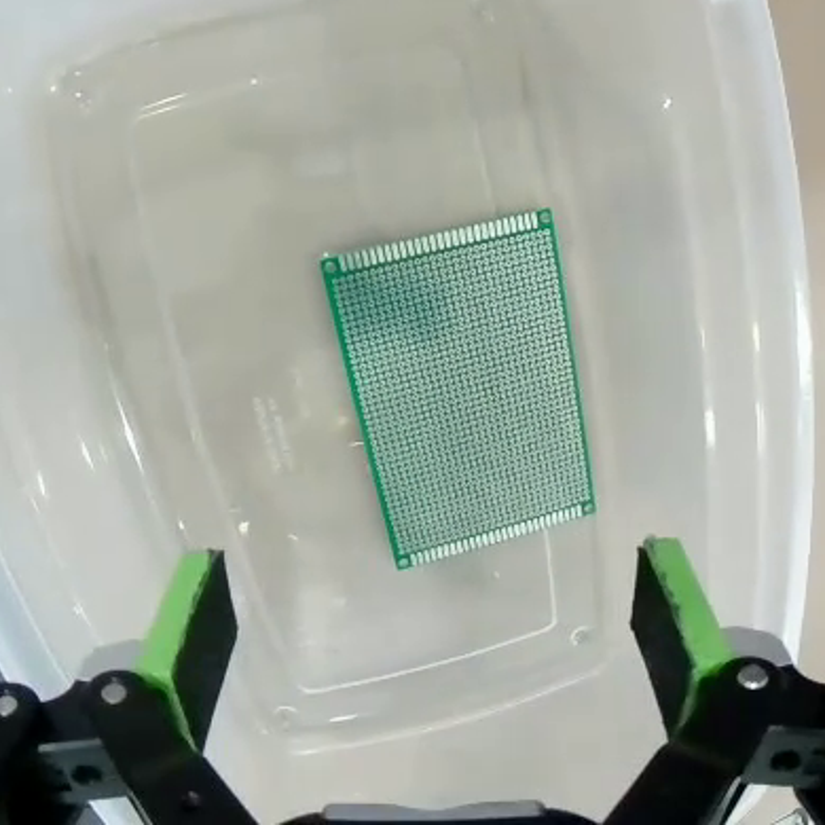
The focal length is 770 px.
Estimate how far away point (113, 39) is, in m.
0.21
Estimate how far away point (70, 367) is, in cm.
23.6
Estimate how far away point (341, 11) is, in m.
0.23
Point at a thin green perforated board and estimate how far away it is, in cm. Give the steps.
Position in the image: (447, 318)
Opposite edges: (359, 413), (574, 366)
Apparent span = √((574 - 359)² + (413 - 366)²) = 220 px
Real span ≈ 7.7 cm
Depth = focal length × real span / apparent span = 770 × 7.7 / 220 = 26.9 cm
